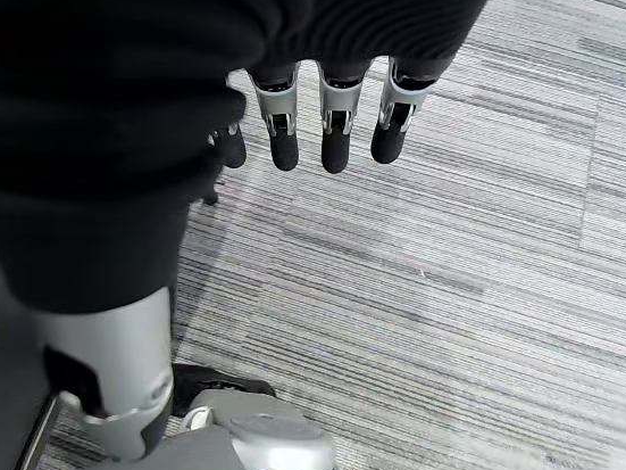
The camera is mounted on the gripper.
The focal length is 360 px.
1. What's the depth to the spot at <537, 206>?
approximately 57.5 cm
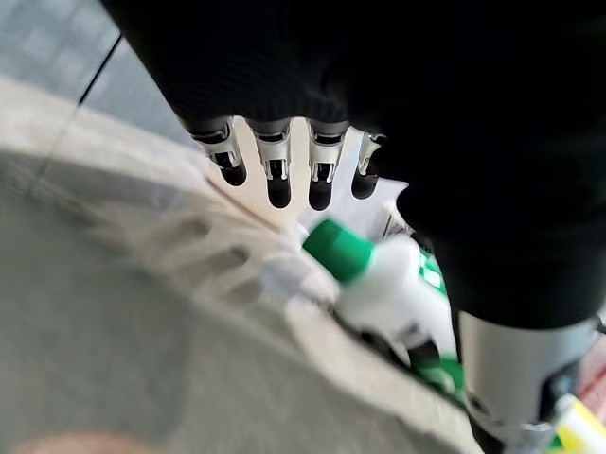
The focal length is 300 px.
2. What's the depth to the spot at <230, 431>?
approximately 10.8 cm
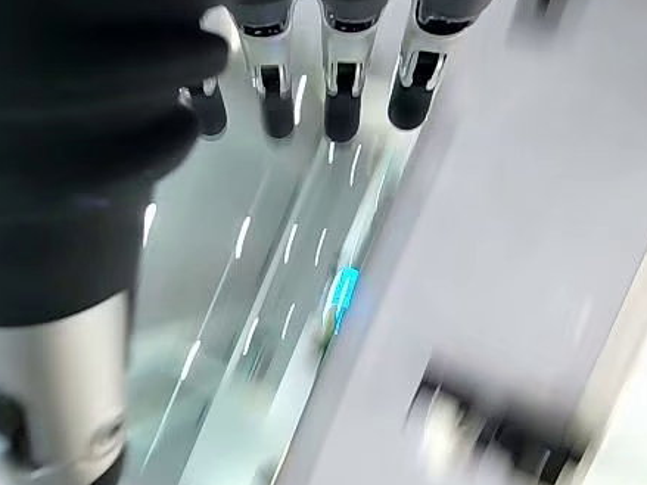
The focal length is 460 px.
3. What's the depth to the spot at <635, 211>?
approximately 57.4 cm
